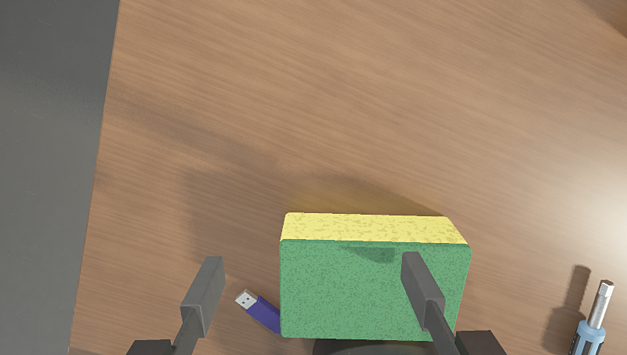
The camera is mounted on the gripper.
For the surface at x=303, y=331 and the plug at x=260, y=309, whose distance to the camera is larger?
the plug at x=260, y=309
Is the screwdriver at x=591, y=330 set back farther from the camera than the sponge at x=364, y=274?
yes
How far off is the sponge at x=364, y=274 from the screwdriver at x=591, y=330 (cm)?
19.6 centimetres
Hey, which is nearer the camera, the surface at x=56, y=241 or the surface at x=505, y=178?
the surface at x=505, y=178
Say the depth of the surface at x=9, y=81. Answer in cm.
102.4 centimetres
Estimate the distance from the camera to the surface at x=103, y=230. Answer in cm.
23.6 centimetres
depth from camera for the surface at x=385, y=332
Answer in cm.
21.4 centimetres
